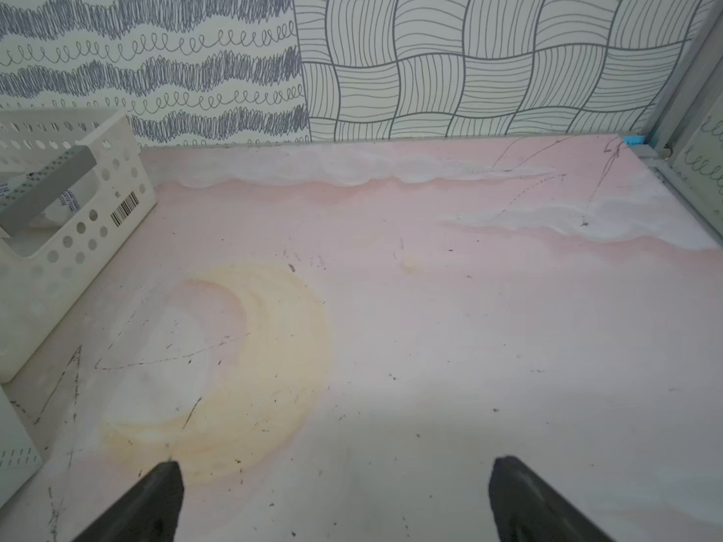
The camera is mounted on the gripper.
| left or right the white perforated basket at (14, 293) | Left |
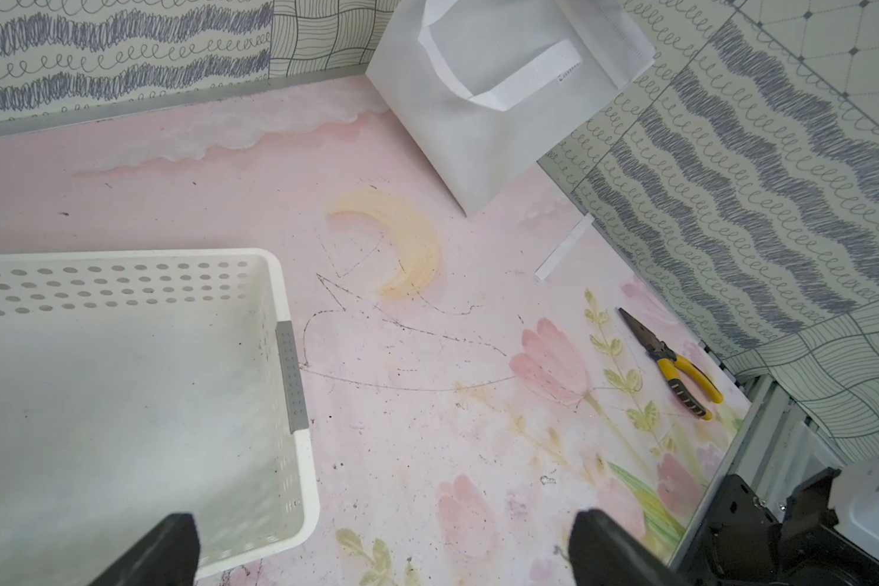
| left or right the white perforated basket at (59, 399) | Left |
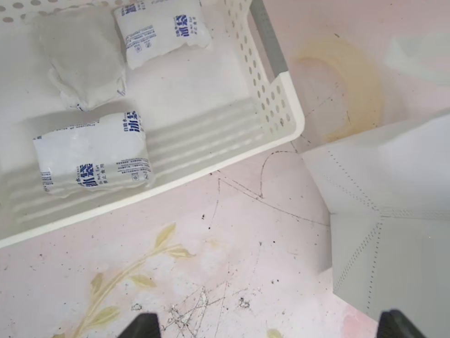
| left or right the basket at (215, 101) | Left |
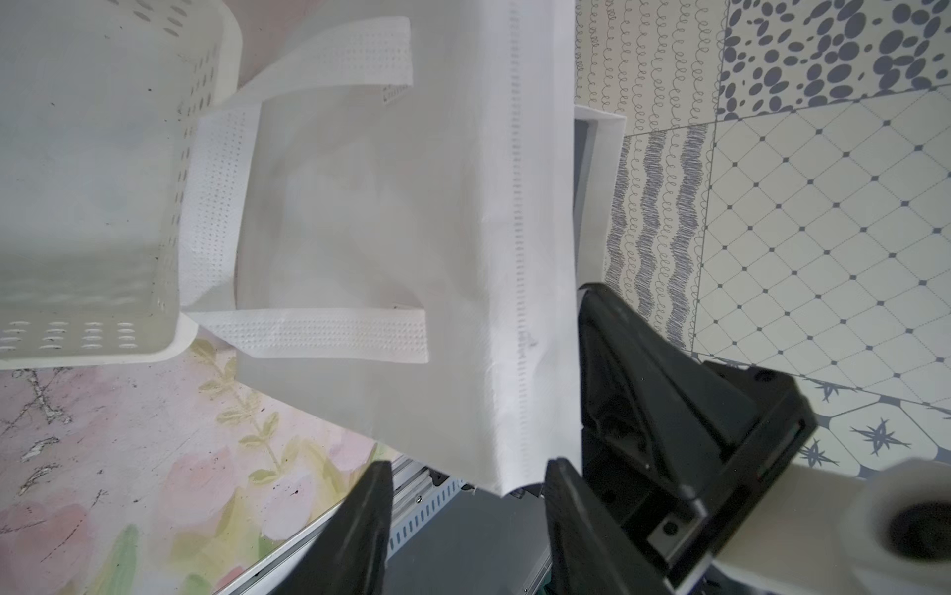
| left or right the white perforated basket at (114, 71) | Left |
